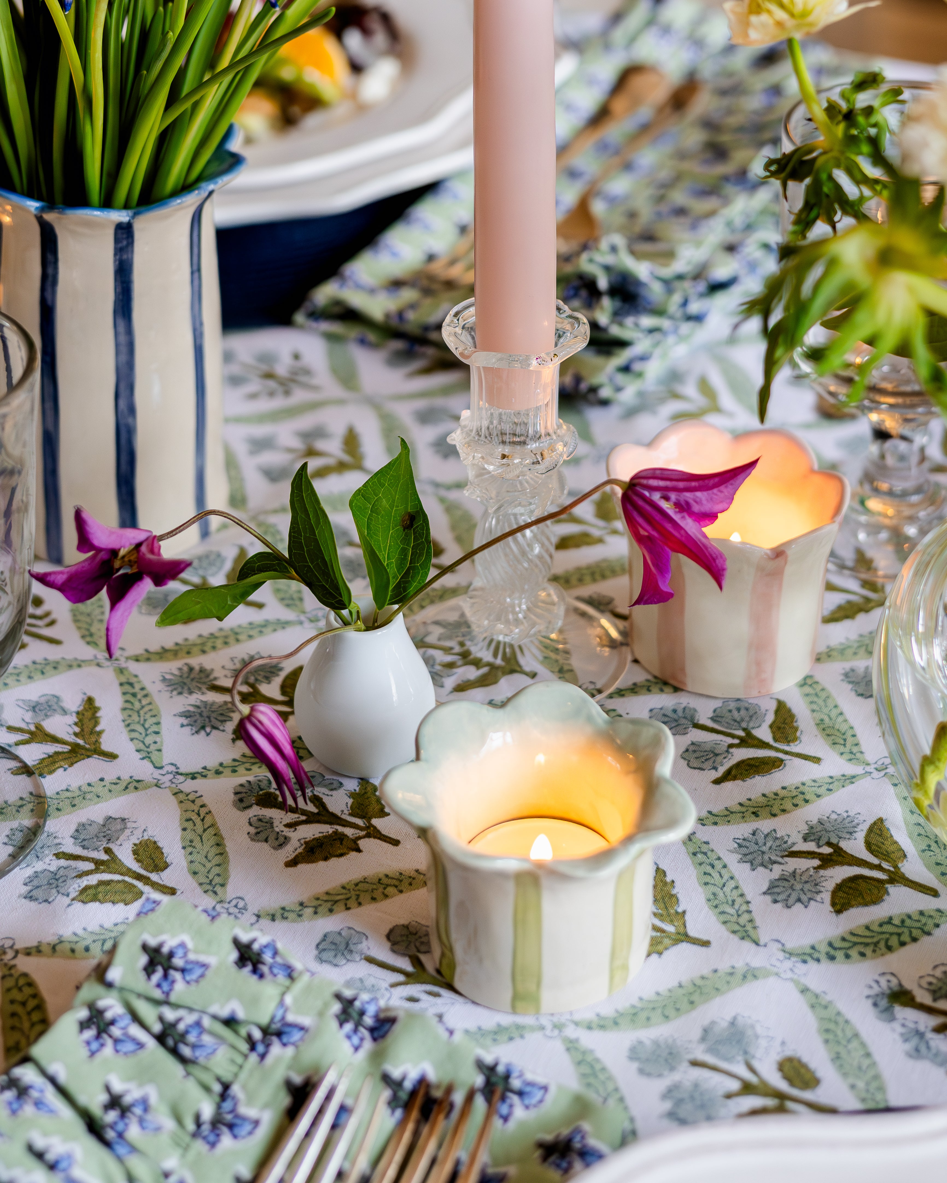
Estimate depth: the clear glass candlestick.
a: 96.5 centimeters
b: 174.8 centimeters
c: 53.3 centimeters

c

From the camera, how far is the white ceramic bud vase at 364,698?
a: 83.6 centimeters
b: 33.2 centimeters
c: 52.7 centimeters

c

What's the depth to the surface at 540,62?
a: 48.7 centimeters
b: 171.9 centimeters
c: 323.0 centimeters
d: 91.5 centimeters

a

I need to know which is nearer the camera, the green striped tealight holder at 540,897 or the pink striped tealight holder at 758,565.
a: the pink striped tealight holder
b: the green striped tealight holder

b

camera to the surface at 312,400 distance pls
a: 74.7 centimeters
b: 132.0 centimeters

a

